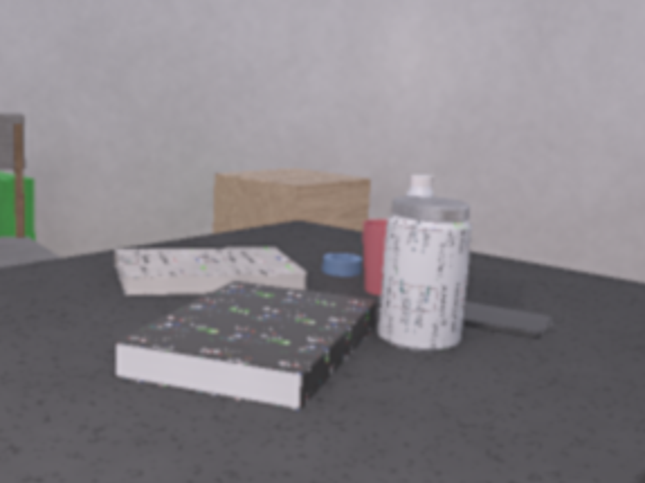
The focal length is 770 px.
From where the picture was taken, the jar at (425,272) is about 69.9 cm away.
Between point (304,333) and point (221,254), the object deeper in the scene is point (221,254).
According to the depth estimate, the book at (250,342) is 62.9 cm from the camera.
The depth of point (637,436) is 55.6 cm.
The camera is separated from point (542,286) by 101.1 cm.
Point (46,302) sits 80.8 cm from the camera.
